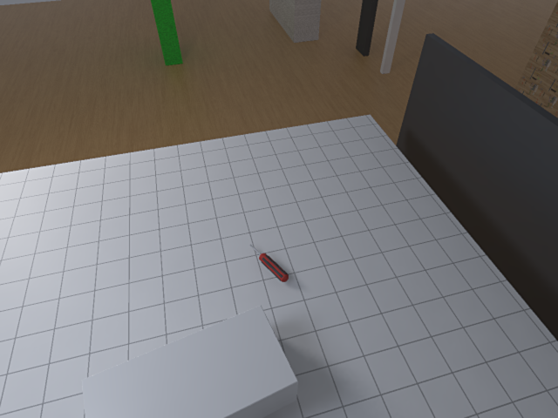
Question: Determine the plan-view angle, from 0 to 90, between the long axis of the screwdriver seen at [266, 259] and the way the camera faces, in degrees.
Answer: 41 deg

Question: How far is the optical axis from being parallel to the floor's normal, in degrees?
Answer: 44 deg

